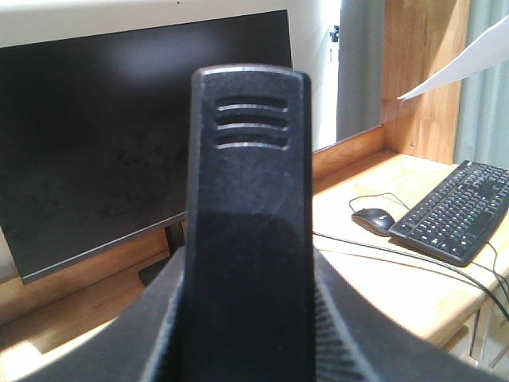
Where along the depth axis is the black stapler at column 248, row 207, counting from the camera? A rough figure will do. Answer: 4 inches
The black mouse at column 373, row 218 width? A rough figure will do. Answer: 2 inches
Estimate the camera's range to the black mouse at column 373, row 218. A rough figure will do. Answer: 34 inches
